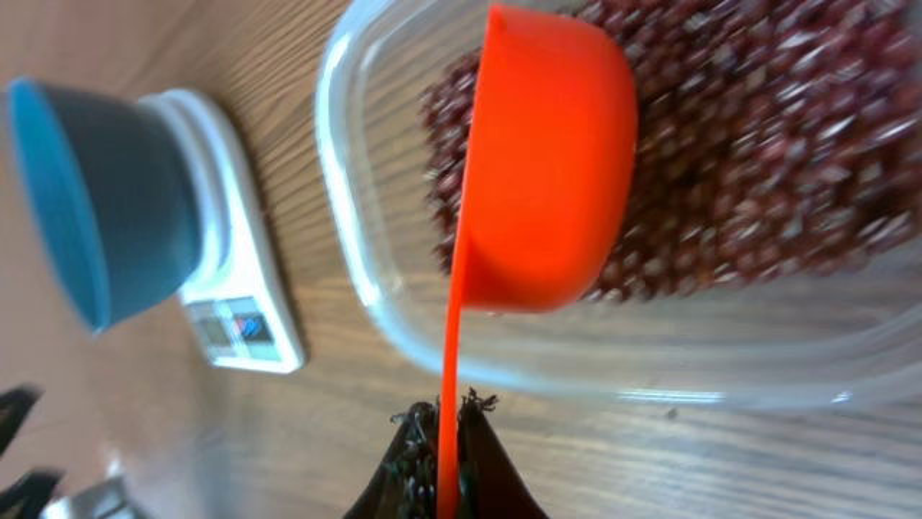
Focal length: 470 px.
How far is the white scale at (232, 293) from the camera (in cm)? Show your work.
Real span: about 21.5 cm
Edge pixels: (172, 90), (255, 370)
Apparent span = sqrt((255 - 172)^2 + (370 - 90)^2) = 292 px
Depth = focal length * real span / apparent span = 470 * 21.5 / 292 = 34.6 cm
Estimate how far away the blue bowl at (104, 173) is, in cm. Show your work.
Real span: about 13.5 cm
Edge pixels: (73, 91), (151, 305)
Apparent span = sqrt((151 - 73)^2 + (305 - 91)^2) = 228 px
Depth = focal length * real span / apparent span = 470 * 13.5 / 228 = 27.8 cm
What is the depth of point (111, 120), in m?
0.275
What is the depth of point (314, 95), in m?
0.270
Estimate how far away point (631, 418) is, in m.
0.187
